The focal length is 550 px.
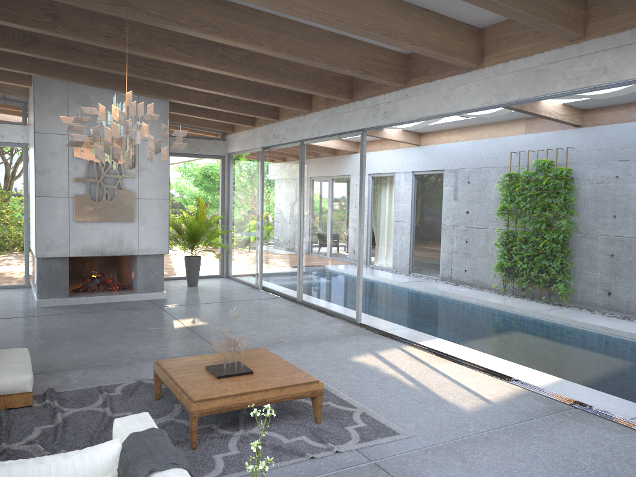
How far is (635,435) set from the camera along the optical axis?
421cm

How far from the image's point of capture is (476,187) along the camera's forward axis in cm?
1140

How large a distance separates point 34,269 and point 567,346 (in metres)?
8.39

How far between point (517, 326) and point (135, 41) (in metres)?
6.46

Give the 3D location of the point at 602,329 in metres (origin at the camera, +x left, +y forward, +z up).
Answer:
(-4.13, 7.99, -1.32)

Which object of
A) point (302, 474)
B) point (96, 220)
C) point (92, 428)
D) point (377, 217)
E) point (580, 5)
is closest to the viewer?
point (302, 474)

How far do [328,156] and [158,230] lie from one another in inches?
126

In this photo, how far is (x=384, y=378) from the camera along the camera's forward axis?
5449 millimetres

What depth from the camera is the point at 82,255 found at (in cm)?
879

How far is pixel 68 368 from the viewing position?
5.54 m

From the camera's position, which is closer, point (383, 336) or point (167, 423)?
point (167, 423)

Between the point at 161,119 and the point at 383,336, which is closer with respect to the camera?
the point at 383,336

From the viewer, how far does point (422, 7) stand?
5173 millimetres

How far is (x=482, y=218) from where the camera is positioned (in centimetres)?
1127

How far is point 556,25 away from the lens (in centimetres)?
438

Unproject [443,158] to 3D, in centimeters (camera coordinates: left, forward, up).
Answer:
(-278, 1226, 179)

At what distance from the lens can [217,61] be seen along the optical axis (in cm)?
664

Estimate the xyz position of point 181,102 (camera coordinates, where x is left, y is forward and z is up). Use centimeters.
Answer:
(221, 889, 219)

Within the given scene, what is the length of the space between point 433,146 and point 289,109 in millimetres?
4987

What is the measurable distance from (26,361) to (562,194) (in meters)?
8.32

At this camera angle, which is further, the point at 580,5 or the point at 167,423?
the point at 580,5

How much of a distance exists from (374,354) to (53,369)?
3.38m

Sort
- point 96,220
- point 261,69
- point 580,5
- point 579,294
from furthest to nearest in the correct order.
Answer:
1. point 579,294
2. point 96,220
3. point 261,69
4. point 580,5
